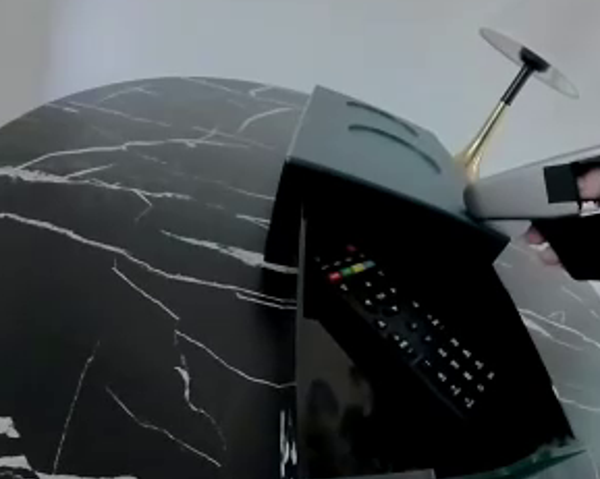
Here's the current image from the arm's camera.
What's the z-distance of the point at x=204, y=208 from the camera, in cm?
24.3 cm.
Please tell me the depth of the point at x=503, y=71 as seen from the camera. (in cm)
54.1 cm.
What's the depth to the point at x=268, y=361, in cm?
14.8 cm.
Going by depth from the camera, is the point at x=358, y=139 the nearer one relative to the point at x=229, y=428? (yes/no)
No.
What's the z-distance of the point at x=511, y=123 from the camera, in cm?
57.6 cm.
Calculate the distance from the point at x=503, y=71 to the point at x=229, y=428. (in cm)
72.8 cm.
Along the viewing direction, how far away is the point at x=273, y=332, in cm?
16.4 cm.
